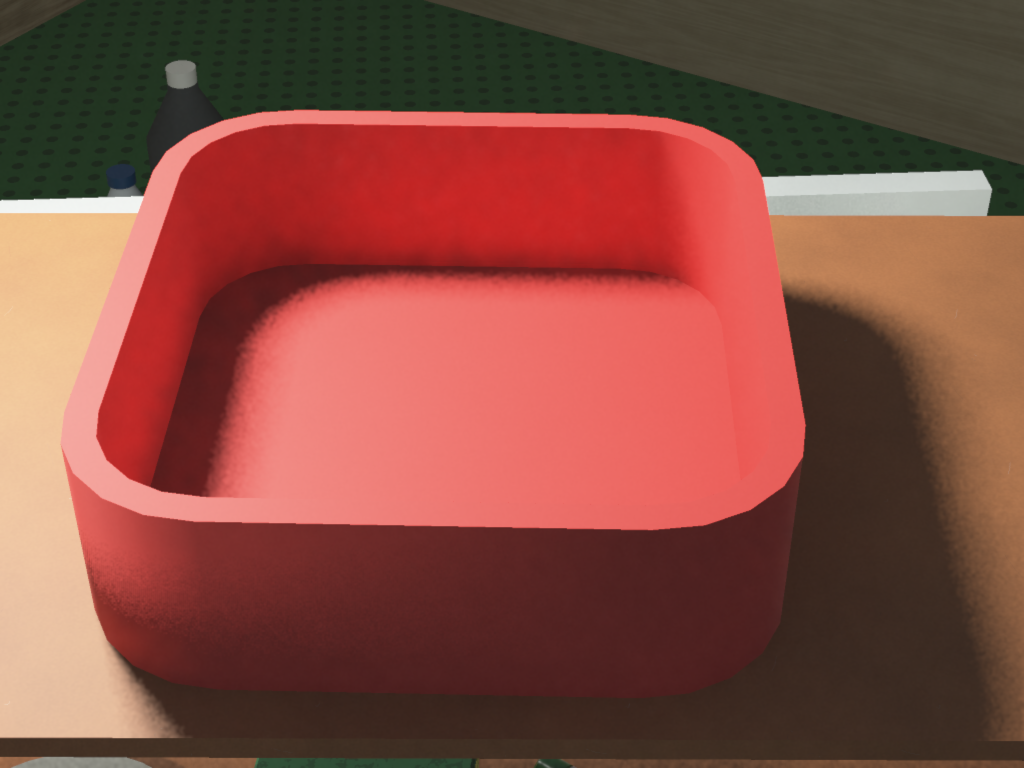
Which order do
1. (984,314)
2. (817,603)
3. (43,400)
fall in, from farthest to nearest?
(984,314), (43,400), (817,603)

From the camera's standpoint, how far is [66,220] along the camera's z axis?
1.664 ft

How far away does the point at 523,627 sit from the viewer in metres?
0.349

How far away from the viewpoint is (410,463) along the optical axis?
41.6cm

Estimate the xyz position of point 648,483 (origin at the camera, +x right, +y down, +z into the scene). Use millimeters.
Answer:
(32, 24, 410)

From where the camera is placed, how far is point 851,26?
3.394 meters

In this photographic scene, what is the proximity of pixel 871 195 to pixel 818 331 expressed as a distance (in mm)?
500

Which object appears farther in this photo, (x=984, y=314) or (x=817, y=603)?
(x=984, y=314)

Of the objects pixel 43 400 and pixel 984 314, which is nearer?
pixel 43 400

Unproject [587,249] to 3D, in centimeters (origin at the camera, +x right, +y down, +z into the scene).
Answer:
(2.1, -3.7, 47.9)

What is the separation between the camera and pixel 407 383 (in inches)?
17.34

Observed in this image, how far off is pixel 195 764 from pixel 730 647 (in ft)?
1.002

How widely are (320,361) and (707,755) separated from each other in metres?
0.153

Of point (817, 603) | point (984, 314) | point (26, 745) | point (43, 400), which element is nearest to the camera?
point (26, 745)

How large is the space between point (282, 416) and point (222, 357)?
0.030 m

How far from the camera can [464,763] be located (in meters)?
0.571

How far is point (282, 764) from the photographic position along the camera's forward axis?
0.571 meters

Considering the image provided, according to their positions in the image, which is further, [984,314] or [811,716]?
[984,314]

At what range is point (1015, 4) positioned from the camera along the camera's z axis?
10.470ft

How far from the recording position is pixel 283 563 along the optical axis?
1.114 ft

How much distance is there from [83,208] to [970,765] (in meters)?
0.554

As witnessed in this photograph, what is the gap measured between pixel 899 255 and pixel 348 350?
0.161 metres

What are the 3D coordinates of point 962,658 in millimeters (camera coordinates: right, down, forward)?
(96, 59, 370)
